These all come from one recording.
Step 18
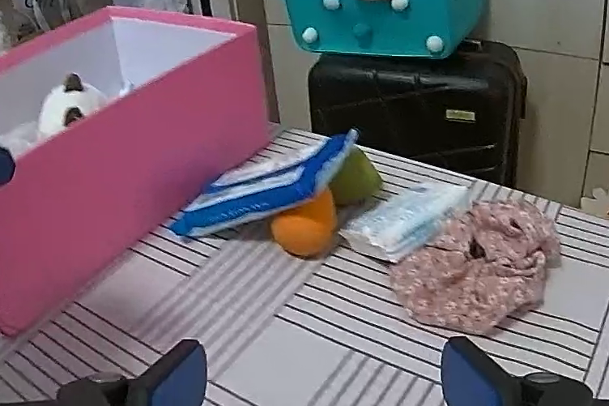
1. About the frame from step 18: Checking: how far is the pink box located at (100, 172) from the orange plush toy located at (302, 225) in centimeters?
approx. 14.0 centimeters
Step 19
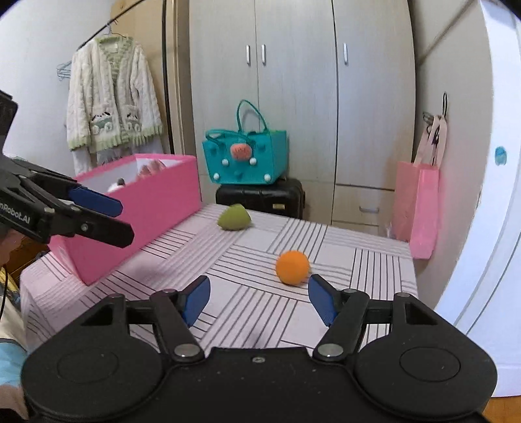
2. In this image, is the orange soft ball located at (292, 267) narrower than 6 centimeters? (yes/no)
yes
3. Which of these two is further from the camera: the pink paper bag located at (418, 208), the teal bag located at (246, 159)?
the teal bag
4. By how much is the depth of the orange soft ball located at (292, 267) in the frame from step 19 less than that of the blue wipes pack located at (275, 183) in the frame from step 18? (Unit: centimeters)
10.7 centimeters
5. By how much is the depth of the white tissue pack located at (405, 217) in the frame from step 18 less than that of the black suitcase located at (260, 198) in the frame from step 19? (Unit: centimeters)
58.4 centimeters
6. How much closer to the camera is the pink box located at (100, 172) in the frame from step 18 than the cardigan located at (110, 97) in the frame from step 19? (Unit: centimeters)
56.0 centimeters
